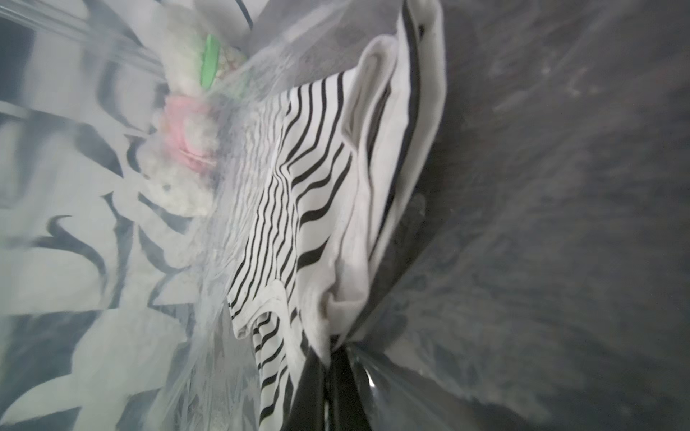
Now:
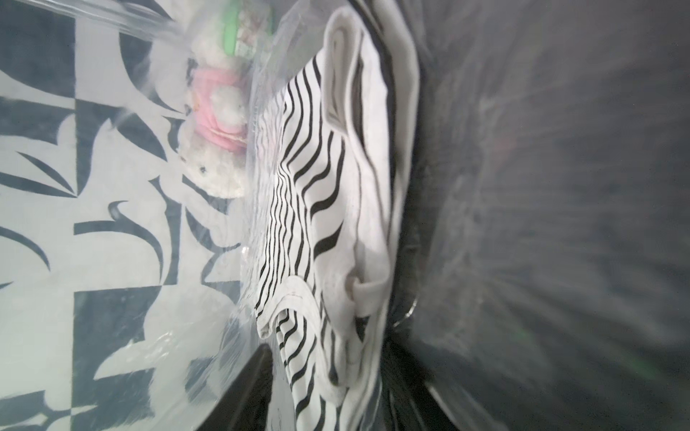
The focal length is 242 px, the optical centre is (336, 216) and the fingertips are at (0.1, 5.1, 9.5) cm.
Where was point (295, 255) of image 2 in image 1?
[283, 259]
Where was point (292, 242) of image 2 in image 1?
[283, 246]
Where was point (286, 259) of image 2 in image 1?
[273, 261]
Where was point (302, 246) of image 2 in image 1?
[291, 252]
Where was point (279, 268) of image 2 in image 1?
[265, 270]
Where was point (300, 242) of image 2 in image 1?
[289, 247]
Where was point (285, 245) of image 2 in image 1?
[275, 248]
